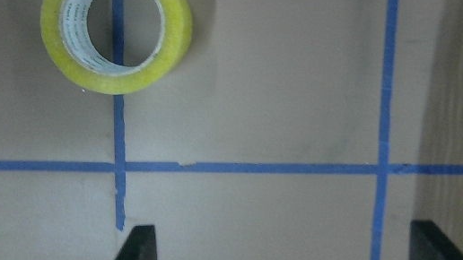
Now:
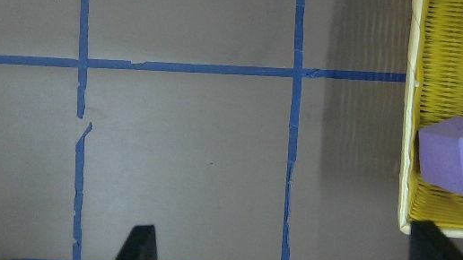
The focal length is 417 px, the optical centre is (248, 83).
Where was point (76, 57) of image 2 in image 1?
[112, 161]
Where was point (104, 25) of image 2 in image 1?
[143, 121]
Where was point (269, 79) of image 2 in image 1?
[348, 178]
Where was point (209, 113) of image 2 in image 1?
[275, 219]
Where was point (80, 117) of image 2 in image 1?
[119, 228]
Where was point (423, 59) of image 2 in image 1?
out of view
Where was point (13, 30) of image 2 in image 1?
[30, 131]
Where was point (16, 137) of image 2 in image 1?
[46, 253]
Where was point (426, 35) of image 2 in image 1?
out of view
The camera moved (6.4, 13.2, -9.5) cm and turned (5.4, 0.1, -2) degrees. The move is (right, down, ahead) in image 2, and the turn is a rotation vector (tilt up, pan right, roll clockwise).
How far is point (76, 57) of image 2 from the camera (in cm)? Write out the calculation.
Same point in image 1: (112, 161)
Lens distortion: small
With the camera's turn undone = (112, 161) rotated by (-5.4, -0.1, 2) degrees = (105, 198)
Shift in y = 198 − 57 = 141 px
Pixels from centre = 198 − 83 = 115 px
Depth = (focal length × move down − pixels from centre × move ahead) / shift = (417 × 13.2 − 115 × (-9.5)) / 141 = (5504.4 − (-1092.5)) / 141 = 6596.9 / 141 = 46.8 cm
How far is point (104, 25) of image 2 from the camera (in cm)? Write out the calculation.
Same point in image 1: (143, 121)
Lens distortion: small
With the camera's turn undone = (143, 121) rotated by (-5.4, -0.1, 2) degrees = (139, 157)
Shift in y = 157 − 25 = 132 px
Pixels from centre = 157 − 83 = 74 px
Depth = (focal length × move down − pixels from centre × move ahead) / shift = (417 × 13.2 − 74 × (-9.5)) / 132 = (5504.4 − (-703)) / 132 = 6207.4 / 132 = 47.0 cm
